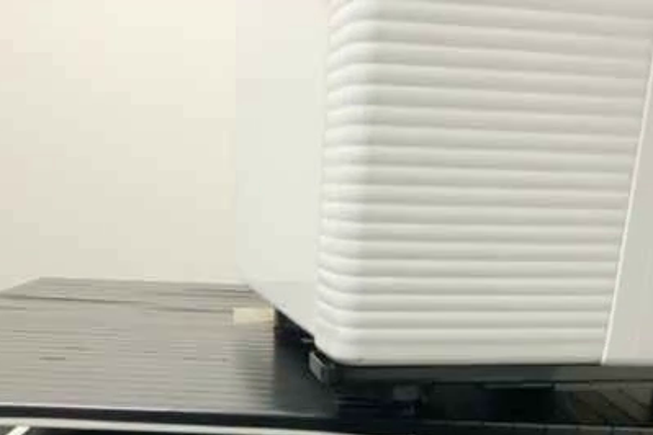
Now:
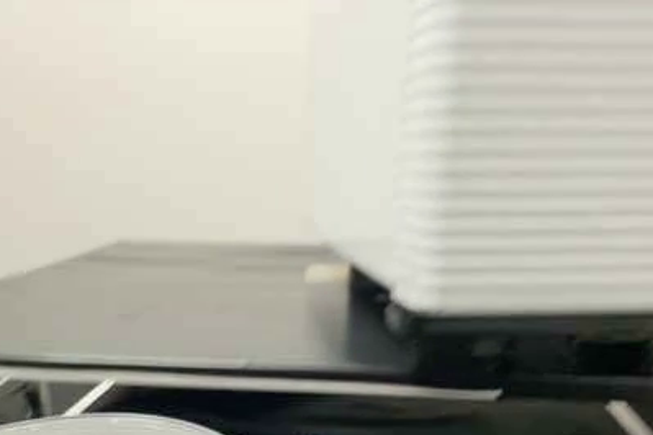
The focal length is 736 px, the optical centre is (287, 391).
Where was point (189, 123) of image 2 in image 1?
[113, 164]
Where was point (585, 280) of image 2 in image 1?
[492, 333]
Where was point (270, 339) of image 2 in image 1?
[196, 383]
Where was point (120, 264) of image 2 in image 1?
[41, 303]
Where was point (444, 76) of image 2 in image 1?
[361, 143]
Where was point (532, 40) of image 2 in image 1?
[441, 113]
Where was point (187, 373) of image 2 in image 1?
[112, 418]
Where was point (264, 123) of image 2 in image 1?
[189, 167]
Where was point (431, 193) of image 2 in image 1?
[350, 250]
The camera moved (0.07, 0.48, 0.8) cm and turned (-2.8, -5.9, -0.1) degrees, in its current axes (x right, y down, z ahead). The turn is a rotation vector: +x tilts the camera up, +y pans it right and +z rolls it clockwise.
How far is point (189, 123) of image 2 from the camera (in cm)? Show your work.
Match in image 1: (113, 164)
Lens distortion: small
Without the rotation = (113, 164) rotated by (2.8, 5.9, 0.1) degrees = (190, 128)
Parallax in y = 128 - 123 = 5 px, too small to triangulate
Depth ≈ 97.2 cm
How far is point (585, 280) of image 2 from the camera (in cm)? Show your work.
Match in image 1: (492, 333)
Lens distortion: small
Without the rotation = (492, 333) rotated by (2.8, 5.9, 0.1) degrees = (578, 294)
Parallax in y = 294 - 280 = 14 px
Pixels from centre = 294 - 391 = -97 px
Depth = (focal length * move down - pixels from centre * move ahead) / parallax = (736 * 0.48 - (-97) * 0.8) / 14 = (353.28 - (-77.6)) / 14 = 430.88 / 14 = 30.8 cm
